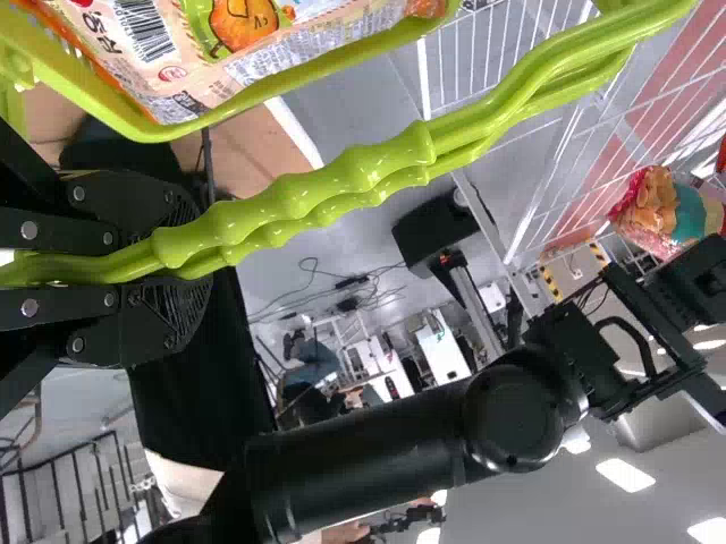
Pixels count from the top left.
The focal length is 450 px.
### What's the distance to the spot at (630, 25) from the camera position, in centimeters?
14.0 cm

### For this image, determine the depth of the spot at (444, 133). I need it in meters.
0.145 m

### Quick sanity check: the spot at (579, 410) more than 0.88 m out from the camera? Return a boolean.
False

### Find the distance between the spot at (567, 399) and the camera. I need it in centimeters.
34.7 cm

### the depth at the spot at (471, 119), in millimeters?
144 mm

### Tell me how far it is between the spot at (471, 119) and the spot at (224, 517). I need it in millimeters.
318 mm

